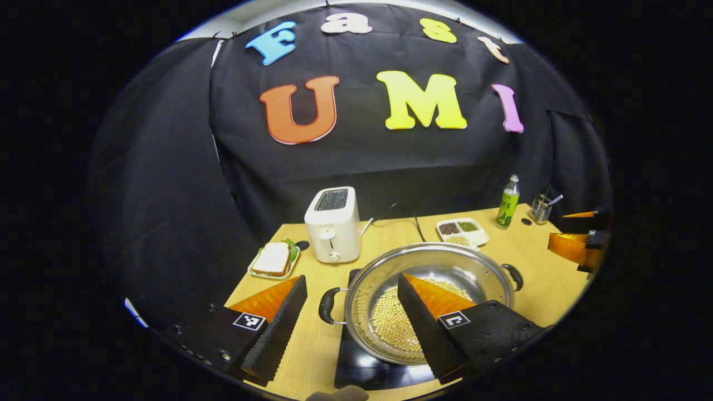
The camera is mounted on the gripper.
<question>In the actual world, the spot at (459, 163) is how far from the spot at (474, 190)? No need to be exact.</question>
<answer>163mm</answer>
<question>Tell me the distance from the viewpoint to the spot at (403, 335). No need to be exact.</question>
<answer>195mm</answer>
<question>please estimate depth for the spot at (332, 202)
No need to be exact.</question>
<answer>473mm</answer>
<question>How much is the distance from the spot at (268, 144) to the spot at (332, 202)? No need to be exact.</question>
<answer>387mm</answer>
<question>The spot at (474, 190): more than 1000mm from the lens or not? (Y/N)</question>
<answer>N</answer>
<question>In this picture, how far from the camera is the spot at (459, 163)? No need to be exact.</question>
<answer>607mm</answer>
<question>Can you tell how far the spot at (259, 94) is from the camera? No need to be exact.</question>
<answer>501mm</answer>
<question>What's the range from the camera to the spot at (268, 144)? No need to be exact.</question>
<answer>587mm</answer>
